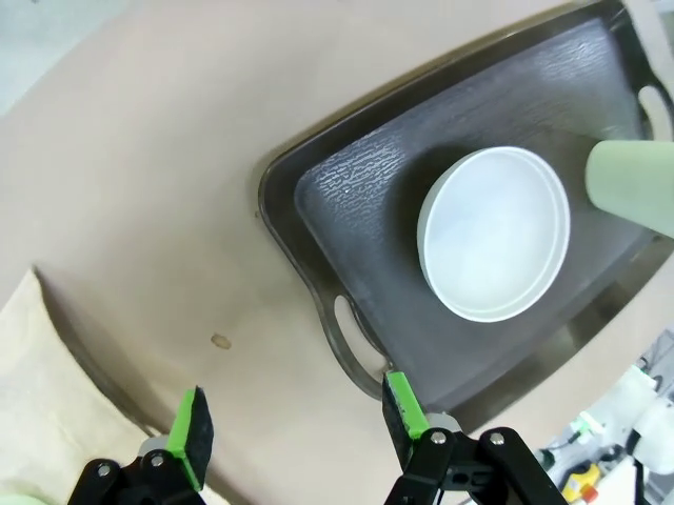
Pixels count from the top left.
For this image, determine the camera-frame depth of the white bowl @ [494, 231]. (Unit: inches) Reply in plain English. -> Judging by eye, the white bowl @ [494, 231] is 10.4 inches from the camera.
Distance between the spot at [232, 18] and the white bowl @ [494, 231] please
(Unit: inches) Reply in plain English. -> A string stretched from the spot at [232, 18] to the white bowl @ [494, 231] would measure 9.4 inches.
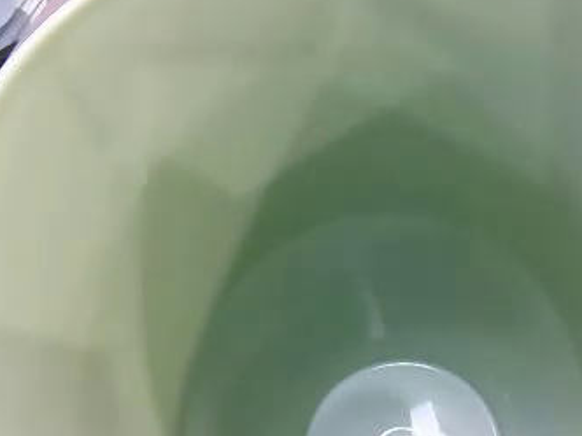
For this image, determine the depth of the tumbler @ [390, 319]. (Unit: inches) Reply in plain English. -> Judging by eye, the tumbler @ [390, 319] is 6.5 inches from the camera.
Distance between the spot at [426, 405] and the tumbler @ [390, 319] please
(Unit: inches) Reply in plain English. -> A string stretched from the spot at [426, 405] to the tumbler @ [390, 319] would measure 1.0 inches.
